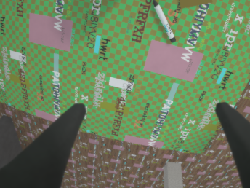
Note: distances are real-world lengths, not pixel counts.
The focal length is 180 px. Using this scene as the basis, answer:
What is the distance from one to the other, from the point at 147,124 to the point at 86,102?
0.169 m

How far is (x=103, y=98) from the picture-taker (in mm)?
458

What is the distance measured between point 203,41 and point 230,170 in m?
1.905

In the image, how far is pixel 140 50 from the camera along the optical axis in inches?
14.64

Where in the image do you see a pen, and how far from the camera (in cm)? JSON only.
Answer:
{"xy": [164, 21], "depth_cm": 32.0}

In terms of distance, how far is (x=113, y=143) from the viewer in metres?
1.573

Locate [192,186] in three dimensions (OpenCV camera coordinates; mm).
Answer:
(754, 1129, 1921)

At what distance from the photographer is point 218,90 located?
0.400 m

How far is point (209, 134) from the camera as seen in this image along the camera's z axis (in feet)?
1.593

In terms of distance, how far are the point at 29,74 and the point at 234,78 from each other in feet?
1.701

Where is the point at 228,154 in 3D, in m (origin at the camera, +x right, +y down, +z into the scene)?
(0.967, 0.616, 1.522)

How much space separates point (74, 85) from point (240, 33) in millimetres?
401

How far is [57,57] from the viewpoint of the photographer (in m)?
0.411

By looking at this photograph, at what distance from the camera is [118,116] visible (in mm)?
485

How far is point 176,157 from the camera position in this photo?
1.590m
